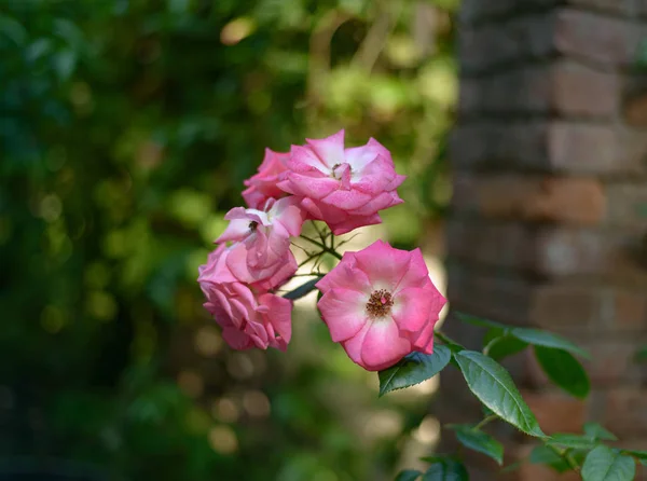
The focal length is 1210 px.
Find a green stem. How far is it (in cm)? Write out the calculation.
Pixel: (322, 246)
Endpoints: (301, 234), (341, 257)
Size in the image = sqrt((341 - 301)^2 + (257 - 234)^2) = 46 px
Real size: about 2.6 cm
Depth = focal length * real size / size in the image = 1210 * 2.6 / 46 = 68.4 cm
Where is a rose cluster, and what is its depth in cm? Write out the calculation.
Pixel: (350, 290)
Endpoints: (245, 191), (430, 351)
Size in the image = sqrt((430 - 245)^2 + (351 - 191)^2) = 245 px
Real size: about 13.3 cm
Depth = focal length * real size / size in the image = 1210 * 13.3 / 245 = 65.7 cm
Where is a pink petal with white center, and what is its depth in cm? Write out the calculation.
Pixel: (383, 264)
Endpoints: (355, 252), (403, 275)
Size in the image = sqrt((403 - 355)^2 + (275 - 252)^2) = 53 px
Real size: about 2.9 cm
Depth = focal length * real size / size in the image = 1210 * 2.9 / 53 = 66.2 cm
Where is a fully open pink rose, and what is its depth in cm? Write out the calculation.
Pixel: (381, 305)
Endpoints: (359, 251), (401, 357)
Size in the image = sqrt((401 - 359)^2 + (357 - 251)^2) = 114 px
Real size: about 6.1 cm
Depth = focal length * real size / size in the image = 1210 * 6.1 / 114 = 64.7 cm
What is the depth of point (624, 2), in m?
1.033
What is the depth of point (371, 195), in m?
0.657
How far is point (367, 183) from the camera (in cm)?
66.1
